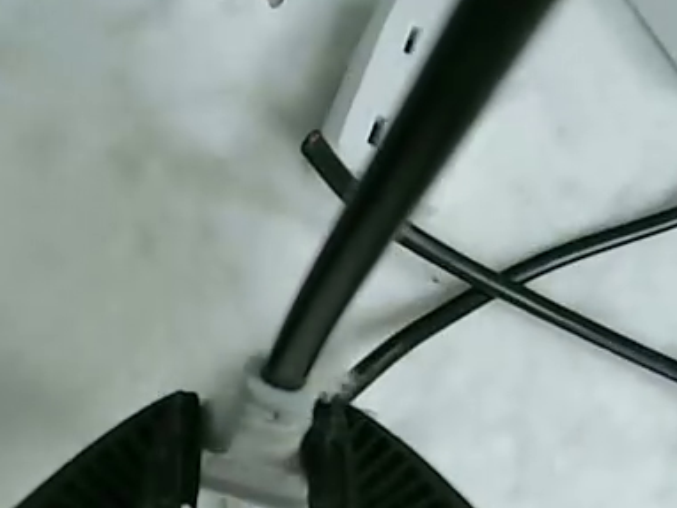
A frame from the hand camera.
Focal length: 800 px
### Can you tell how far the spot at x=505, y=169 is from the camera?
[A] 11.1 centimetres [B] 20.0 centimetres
[B] 20.0 centimetres

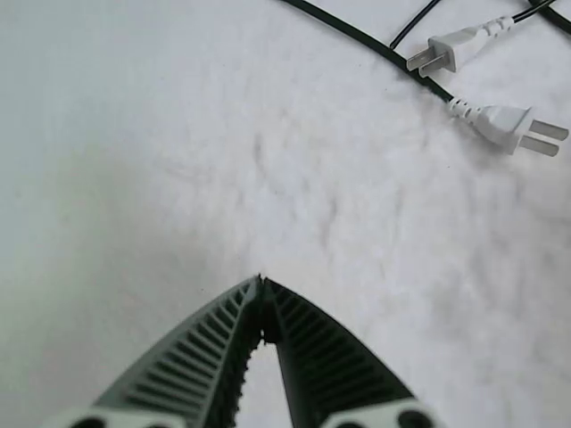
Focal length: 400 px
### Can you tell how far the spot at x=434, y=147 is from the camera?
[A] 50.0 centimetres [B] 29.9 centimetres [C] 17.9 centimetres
[C] 17.9 centimetres

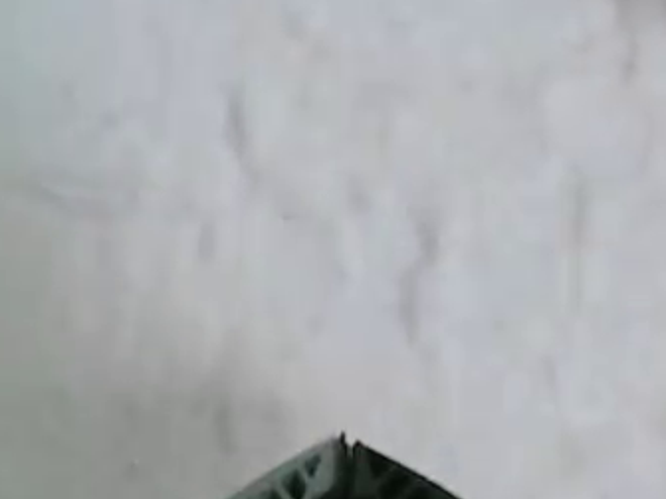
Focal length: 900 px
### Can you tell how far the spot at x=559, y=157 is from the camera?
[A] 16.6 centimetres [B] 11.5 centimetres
[A] 16.6 centimetres

